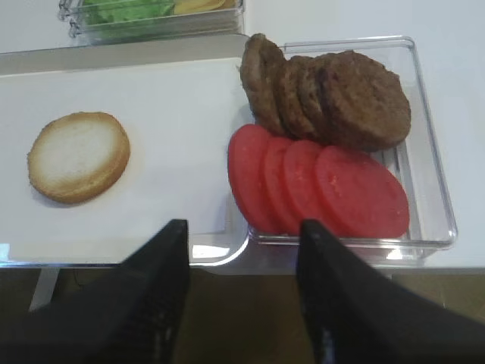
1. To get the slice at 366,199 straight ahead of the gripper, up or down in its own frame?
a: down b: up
a
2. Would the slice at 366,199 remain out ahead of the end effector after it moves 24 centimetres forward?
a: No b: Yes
a
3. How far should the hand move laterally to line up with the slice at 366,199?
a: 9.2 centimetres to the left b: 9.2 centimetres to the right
b
